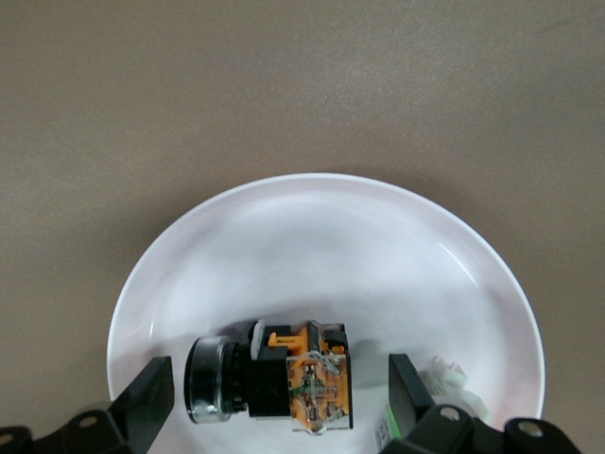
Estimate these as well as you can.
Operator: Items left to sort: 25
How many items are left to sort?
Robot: 25 items
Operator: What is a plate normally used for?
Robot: Serving or holding food
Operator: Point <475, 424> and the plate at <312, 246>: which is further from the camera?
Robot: The plate at <312, 246>
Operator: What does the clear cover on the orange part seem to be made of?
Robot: Transparent plastic
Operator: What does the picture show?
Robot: A white plate on a plain brownish surface holds a black and orange switch-like component and a partly hidden white item, with black gripper fingers at the bottom edge.
